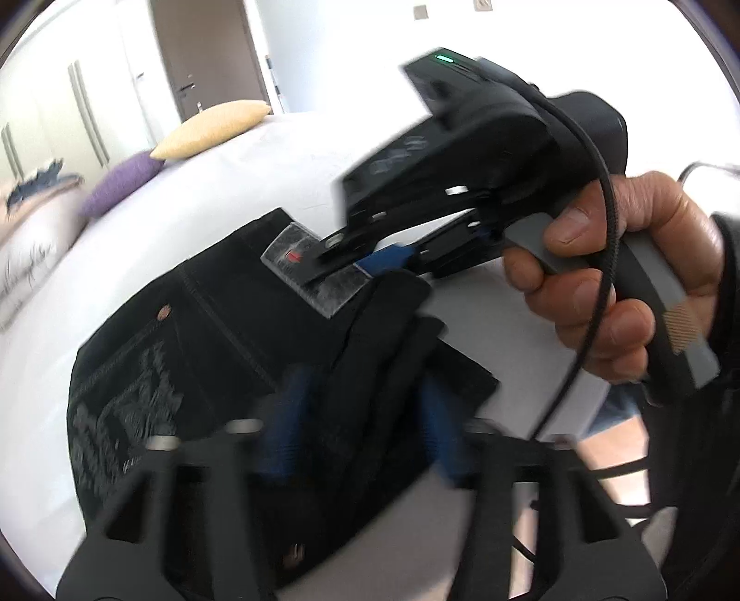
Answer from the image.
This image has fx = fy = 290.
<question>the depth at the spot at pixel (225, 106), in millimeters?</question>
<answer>Around 725 mm</answer>
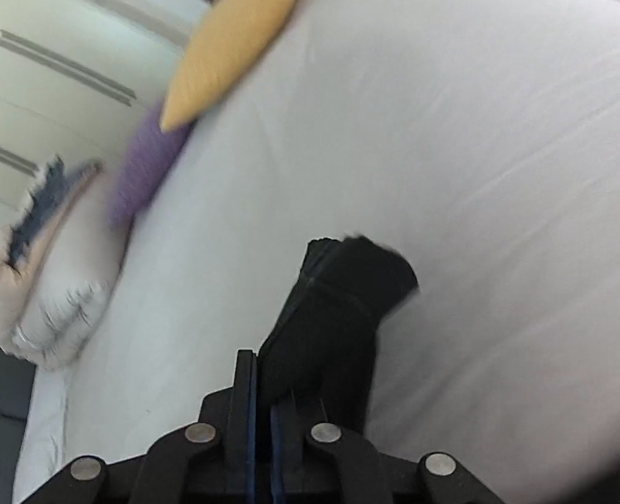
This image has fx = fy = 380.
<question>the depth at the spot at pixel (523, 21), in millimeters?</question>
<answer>Around 194 mm</answer>
